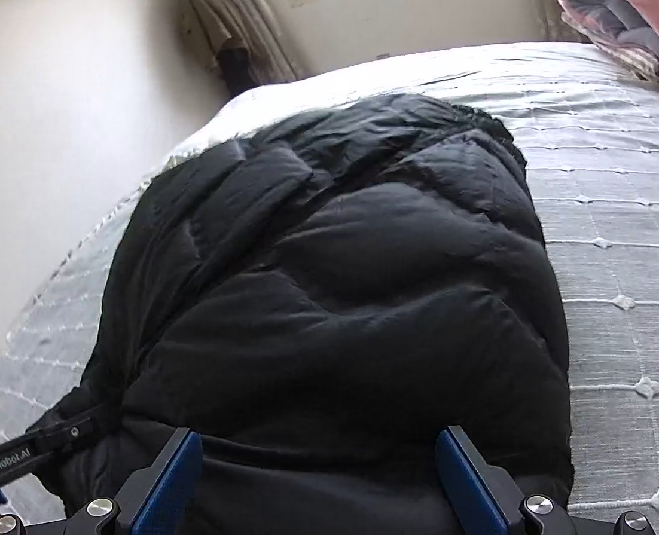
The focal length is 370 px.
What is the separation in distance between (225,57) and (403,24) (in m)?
1.122

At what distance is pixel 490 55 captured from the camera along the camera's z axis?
2.750 ft

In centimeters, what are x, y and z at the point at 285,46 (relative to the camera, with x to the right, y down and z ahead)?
(-27.8, -151.5, 213.7)

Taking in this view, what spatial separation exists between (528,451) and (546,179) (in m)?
0.328

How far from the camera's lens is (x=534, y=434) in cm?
10.0

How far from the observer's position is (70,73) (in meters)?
1.239

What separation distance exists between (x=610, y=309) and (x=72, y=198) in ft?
5.845

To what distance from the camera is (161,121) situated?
1.791 meters

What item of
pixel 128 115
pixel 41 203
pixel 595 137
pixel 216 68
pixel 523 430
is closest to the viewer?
pixel 523 430

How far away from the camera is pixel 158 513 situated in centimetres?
6.8

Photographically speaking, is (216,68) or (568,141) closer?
(568,141)

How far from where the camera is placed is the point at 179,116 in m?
1.914

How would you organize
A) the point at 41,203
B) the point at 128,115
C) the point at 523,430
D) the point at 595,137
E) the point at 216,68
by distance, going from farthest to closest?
the point at 216,68, the point at 128,115, the point at 41,203, the point at 595,137, the point at 523,430

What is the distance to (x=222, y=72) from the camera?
2.111 metres

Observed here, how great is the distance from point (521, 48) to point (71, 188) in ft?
5.901

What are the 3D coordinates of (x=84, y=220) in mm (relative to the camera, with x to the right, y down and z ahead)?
(-1097, -259, 1378)

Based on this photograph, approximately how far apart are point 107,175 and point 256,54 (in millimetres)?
1248

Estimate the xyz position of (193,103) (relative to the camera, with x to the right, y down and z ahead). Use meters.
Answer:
(-0.819, -1.051, 2.000)

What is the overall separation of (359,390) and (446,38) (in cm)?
242.8

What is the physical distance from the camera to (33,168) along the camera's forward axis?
113.2 centimetres

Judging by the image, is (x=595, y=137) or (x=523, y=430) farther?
(x=595, y=137)

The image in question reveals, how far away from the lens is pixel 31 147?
1113mm
